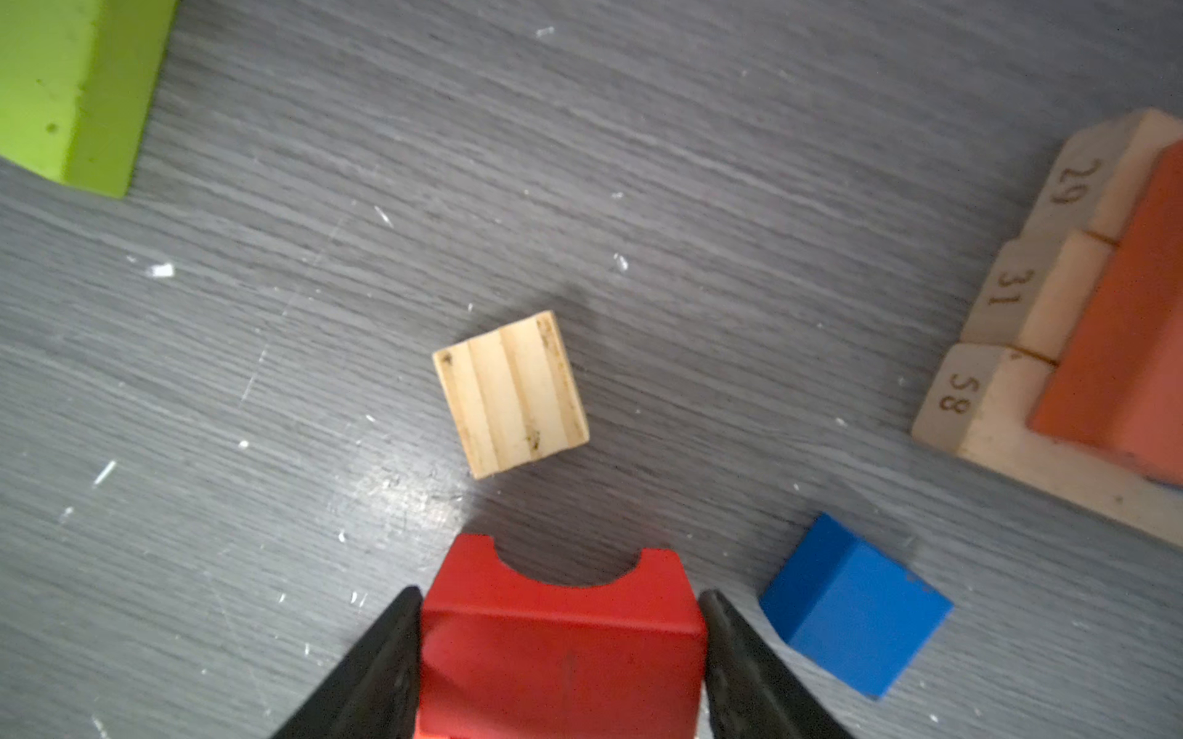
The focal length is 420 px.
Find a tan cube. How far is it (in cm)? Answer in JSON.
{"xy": [512, 393], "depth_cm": 9.3}
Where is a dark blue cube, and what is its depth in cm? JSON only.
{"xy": [855, 604], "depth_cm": 9.5}
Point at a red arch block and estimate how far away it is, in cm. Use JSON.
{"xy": [559, 645], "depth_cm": 8.0}
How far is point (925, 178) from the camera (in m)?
0.10
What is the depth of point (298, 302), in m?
0.11
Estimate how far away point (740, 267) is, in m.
0.10
